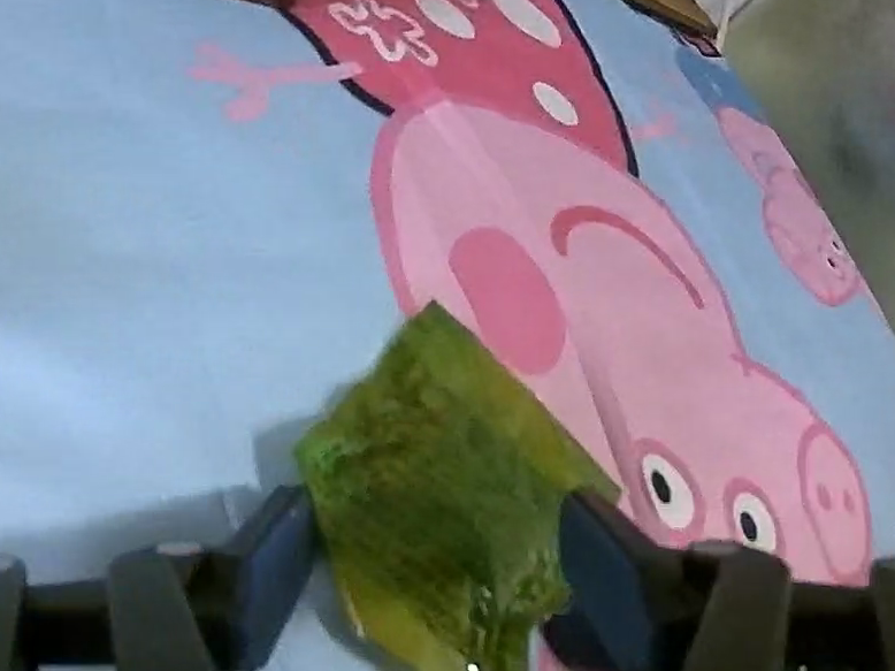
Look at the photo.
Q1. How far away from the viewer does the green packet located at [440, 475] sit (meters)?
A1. approx. 0.157 m

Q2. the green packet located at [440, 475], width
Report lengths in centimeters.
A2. approx. 5.7 cm

